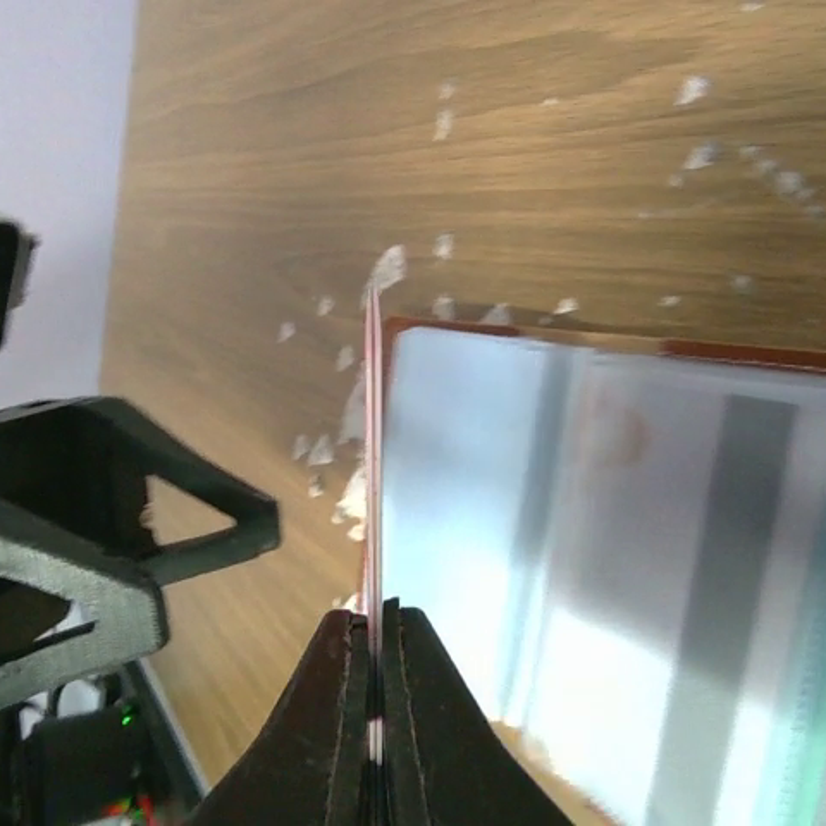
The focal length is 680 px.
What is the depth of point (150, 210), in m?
0.476
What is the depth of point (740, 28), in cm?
13.3
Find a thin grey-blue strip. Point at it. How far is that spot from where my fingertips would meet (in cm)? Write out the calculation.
Where the fingertips would meet: at (376, 647), depth ≈ 9.6 cm
Thin grey-blue strip: at (751, 465), depth ≈ 11.5 cm
Ahead = object depth - fingertip depth = 11.5 - 9.6 = 1.9 cm
Right of the fingertips ≈ 6.4 cm
Down from the fingertips ≈ -2.4 cm
Distance = √(ahead² + right² + down²) = √(1.9² + 6.4² + (-2.4)²) = 7.1 cm
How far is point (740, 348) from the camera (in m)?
0.130
